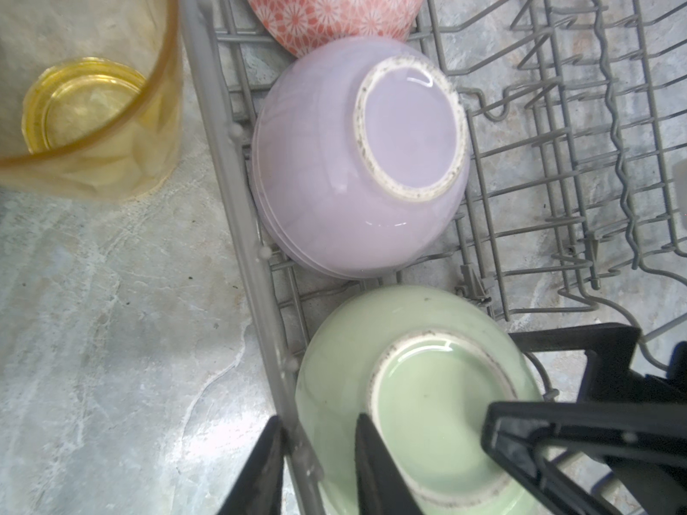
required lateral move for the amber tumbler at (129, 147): left
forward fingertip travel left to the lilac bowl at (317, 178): 0.054 m
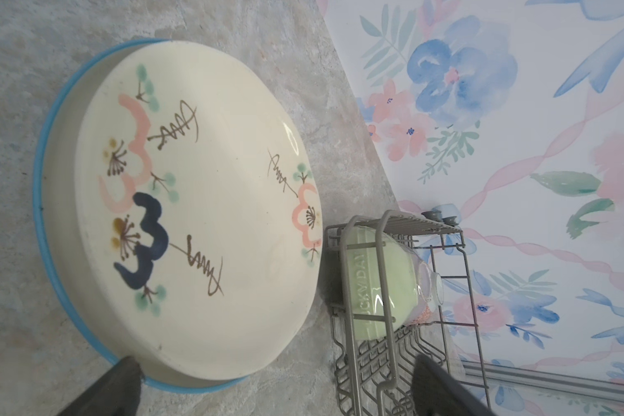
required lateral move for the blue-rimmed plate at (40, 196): left
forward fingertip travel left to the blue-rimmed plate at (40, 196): 0.039 m
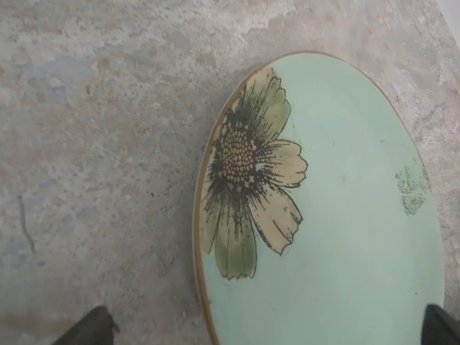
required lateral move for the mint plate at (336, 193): right
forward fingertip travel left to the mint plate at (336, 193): 0.106 m
